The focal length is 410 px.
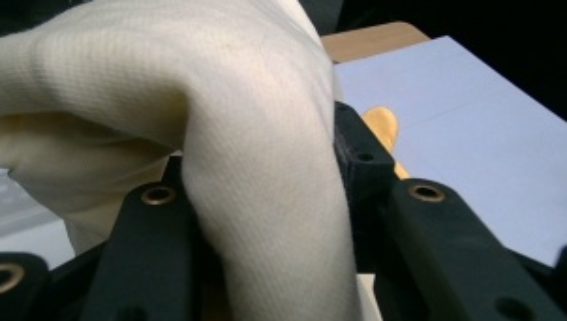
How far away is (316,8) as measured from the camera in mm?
2141

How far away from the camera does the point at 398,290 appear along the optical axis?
79mm

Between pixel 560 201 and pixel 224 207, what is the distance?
57.4 cm

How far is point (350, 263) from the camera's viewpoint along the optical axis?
0.257ft

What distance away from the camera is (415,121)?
22.68 inches

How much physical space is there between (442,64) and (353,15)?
91.2 cm

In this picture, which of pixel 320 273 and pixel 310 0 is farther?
pixel 310 0

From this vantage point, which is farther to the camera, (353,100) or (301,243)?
(353,100)

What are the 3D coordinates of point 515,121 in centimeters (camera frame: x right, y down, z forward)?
(33.9, -5.8, 62.5)

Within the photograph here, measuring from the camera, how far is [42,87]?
0.071m

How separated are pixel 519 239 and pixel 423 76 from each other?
11.54 inches

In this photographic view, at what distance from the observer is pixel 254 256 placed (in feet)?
0.229

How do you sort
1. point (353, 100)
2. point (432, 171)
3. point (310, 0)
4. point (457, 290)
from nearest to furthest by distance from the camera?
point (457, 290)
point (432, 171)
point (353, 100)
point (310, 0)

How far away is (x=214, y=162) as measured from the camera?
68 millimetres

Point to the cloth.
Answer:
[228,113]

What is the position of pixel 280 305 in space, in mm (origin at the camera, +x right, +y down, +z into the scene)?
(-1, 25, 70)

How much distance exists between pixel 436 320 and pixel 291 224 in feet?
0.086

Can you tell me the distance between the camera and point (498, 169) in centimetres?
54.3
